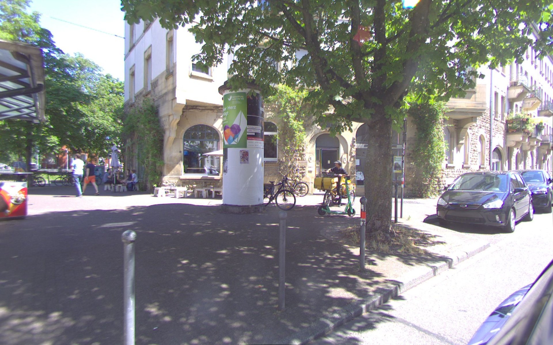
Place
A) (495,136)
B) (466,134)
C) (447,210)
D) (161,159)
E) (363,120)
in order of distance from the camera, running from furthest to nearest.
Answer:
(495,136) > (466,134) > (161,159) > (447,210) > (363,120)

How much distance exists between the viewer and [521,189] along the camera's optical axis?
25.7ft

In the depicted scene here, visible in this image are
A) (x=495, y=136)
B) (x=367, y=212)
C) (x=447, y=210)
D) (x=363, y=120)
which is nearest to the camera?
(x=363, y=120)

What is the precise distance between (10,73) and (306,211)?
292 inches

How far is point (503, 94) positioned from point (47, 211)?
28.8 metres

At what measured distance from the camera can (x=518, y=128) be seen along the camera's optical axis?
22.9m

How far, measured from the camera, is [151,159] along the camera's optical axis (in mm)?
13594

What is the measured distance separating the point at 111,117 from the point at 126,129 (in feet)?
8.93

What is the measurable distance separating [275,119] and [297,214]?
23.0 feet

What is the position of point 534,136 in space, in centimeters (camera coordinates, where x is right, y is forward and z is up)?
(2402, 2624, 292)

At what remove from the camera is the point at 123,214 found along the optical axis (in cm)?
802

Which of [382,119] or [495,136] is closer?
[382,119]

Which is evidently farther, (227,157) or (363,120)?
(227,157)

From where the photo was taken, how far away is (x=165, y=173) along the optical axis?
45.6 feet

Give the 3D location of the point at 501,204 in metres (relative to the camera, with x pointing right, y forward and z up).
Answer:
(5.86, 7.35, -0.88)

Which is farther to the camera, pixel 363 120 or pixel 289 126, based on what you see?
pixel 289 126

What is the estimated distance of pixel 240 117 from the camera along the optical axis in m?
8.83

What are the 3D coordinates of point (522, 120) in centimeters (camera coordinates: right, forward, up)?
(1988, 2272, 378)

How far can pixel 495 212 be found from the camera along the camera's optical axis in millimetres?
7329

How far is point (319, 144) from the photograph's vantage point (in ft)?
48.8

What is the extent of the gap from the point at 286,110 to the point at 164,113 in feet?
19.3

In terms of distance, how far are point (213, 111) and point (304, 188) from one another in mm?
5830

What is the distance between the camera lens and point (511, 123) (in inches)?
921
